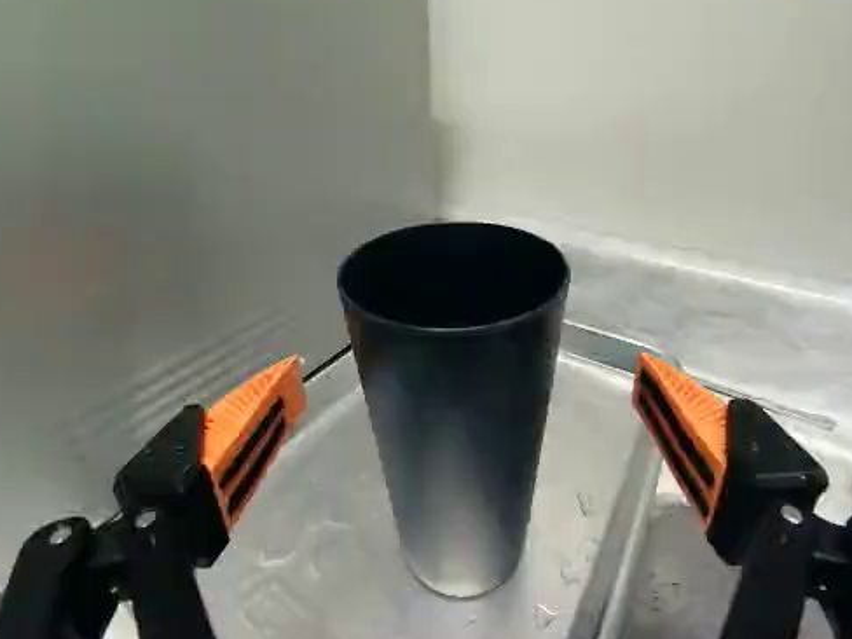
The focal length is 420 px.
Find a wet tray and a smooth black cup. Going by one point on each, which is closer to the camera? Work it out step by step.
Wet tray: pixel (301, 578), depth ≈ 21.6 cm
Smooth black cup: pixel (460, 437), depth ≈ 14.6 cm
Depths: 14.6 < 21.6
Answer: smooth black cup
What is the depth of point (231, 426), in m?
0.130
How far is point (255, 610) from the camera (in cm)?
20.3
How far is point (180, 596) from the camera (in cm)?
8.8
